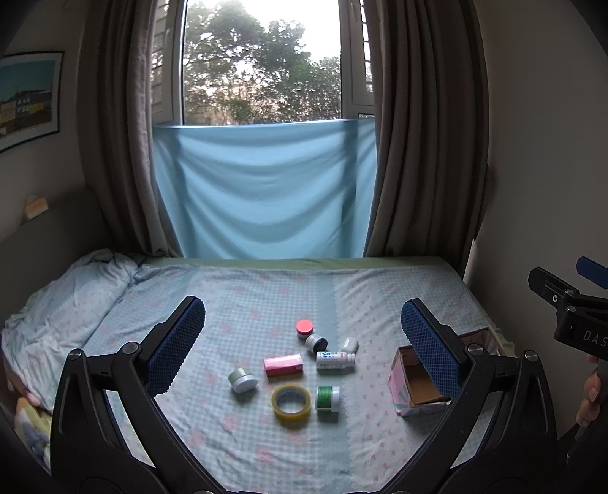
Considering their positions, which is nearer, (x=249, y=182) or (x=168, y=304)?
(x=168, y=304)

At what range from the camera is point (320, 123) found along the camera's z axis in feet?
3.401

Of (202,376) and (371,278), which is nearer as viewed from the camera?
(202,376)

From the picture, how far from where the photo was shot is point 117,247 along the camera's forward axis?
1.098 meters

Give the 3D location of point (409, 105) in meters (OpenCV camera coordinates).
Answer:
(0.427, -0.520, 0.790)

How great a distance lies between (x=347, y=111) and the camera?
1.019 m

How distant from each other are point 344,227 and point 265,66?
95.6cm

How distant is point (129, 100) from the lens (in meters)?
0.706

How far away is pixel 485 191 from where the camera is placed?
836 mm

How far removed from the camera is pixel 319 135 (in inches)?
41.66

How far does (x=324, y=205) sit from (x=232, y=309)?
69.3cm

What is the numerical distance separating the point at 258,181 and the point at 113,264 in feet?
2.881

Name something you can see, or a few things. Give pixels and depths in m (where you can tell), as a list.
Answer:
- pink box [284, 364]: 0.556 m
- yellow tape roll [291, 406]: 0.472 m
- red-lidded jar [305, 328]: 0.675 m
- blue cloth [262, 190]: 1.175 m
- bunched quilt [65, 292]
- green-labelled jar [328, 398]: 0.439 m

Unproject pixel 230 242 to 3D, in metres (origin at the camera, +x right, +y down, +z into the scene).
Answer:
(-0.429, 0.060, 1.304)

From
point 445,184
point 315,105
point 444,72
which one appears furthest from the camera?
point 315,105

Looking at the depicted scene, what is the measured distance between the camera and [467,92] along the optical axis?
713 millimetres

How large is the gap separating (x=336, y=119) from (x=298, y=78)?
28.4 cm

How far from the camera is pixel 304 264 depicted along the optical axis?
3.378 feet
